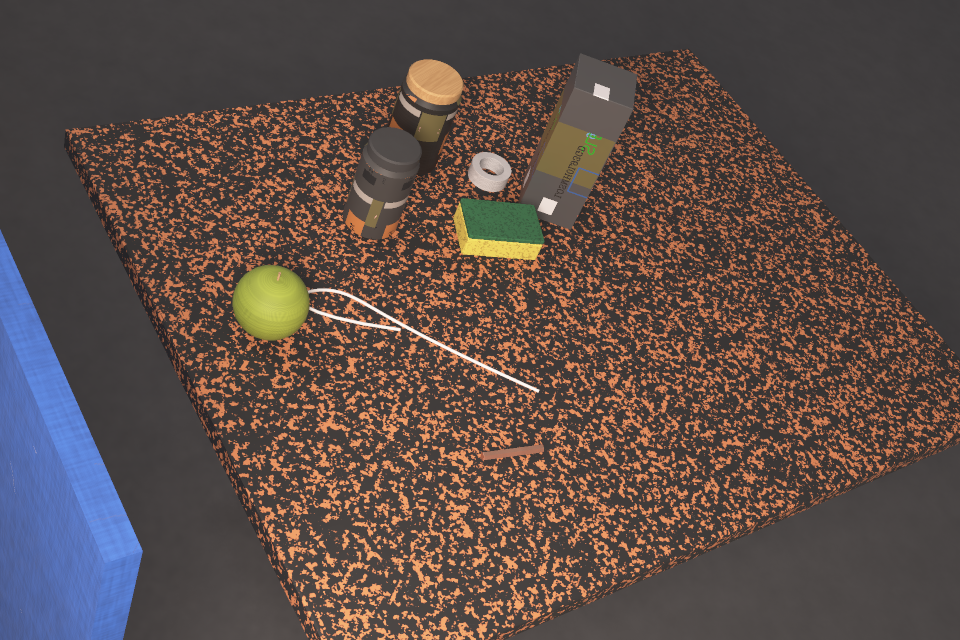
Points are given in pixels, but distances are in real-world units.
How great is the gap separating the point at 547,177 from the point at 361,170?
24.5 cm

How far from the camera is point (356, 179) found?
4.547 ft

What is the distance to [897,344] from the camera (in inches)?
63.17

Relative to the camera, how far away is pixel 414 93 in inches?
56.62

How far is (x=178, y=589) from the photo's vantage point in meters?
1.753

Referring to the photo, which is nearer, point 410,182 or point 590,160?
point 410,182

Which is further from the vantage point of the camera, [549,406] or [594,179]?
[594,179]

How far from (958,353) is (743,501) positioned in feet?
4.864

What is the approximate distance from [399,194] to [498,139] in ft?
0.932

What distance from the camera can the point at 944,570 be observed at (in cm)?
222.7

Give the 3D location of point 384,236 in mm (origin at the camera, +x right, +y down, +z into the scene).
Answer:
(-109, -95, 1428)

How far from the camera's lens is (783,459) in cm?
141.0

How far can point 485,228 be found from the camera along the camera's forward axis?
145.2 centimetres

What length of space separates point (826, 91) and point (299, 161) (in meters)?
2.036

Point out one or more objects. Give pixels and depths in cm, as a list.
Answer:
- sponge [498,229]: 145.8 cm

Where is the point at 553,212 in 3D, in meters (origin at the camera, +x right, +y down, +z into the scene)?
(0.090, -0.132, 1.534)

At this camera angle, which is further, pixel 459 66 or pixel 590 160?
pixel 459 66

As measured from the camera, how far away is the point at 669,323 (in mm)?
1497
